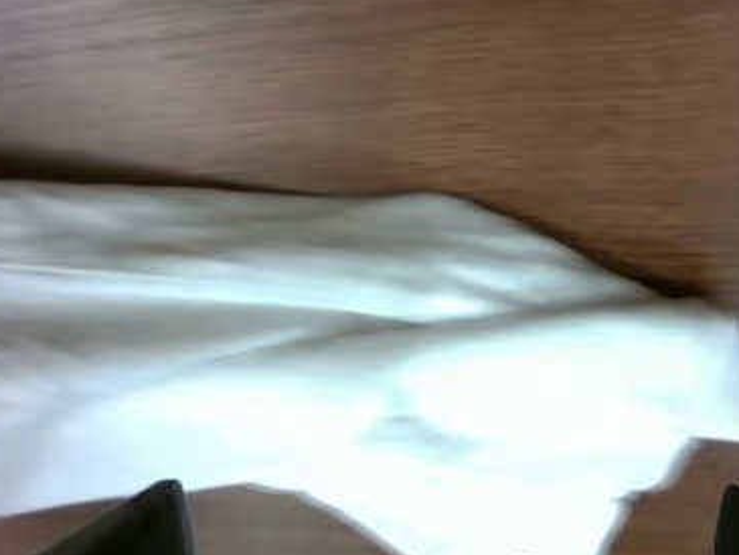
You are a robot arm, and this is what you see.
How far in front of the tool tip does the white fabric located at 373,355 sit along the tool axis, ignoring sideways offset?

Approx. 106 millimeters

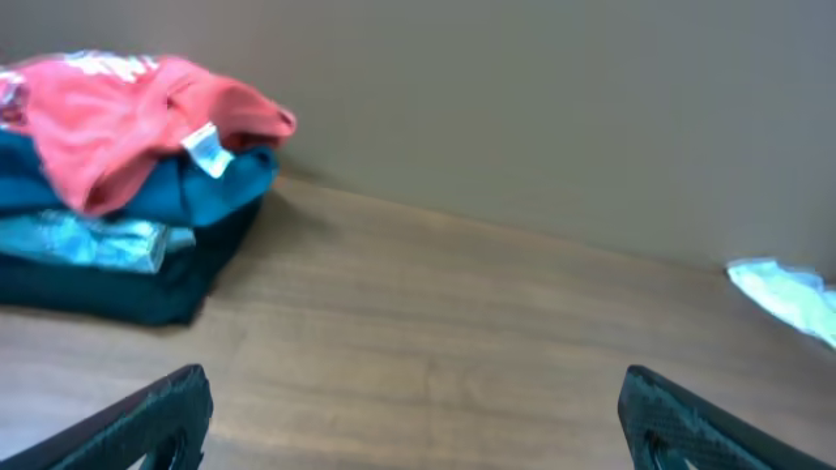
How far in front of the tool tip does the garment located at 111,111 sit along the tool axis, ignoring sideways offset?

Approx. 292 millimeters

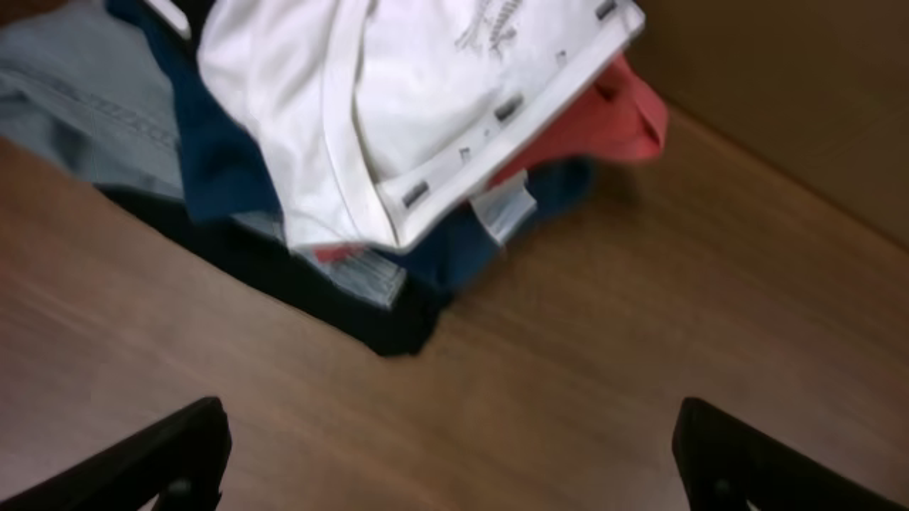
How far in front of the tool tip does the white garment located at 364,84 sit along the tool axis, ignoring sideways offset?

Approx. 140 millimeters

